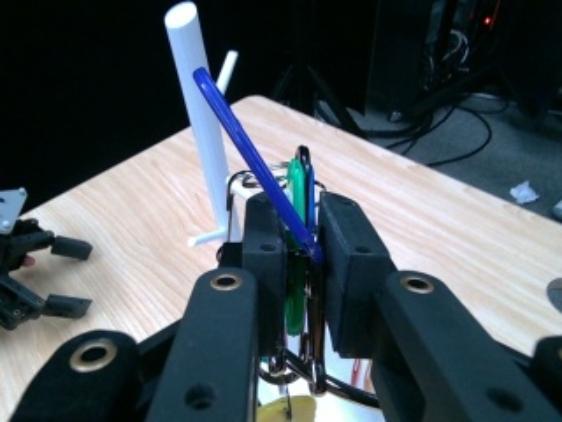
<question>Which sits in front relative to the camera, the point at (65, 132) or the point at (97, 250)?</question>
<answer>point at (97, 250)</answer>
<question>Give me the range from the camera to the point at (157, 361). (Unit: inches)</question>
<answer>2.6</answer>
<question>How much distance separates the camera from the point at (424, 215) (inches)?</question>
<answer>17.1</answer>
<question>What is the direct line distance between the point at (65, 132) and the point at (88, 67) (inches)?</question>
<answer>6.7</answer>
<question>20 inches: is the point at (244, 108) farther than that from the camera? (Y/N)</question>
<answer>Y</answer>
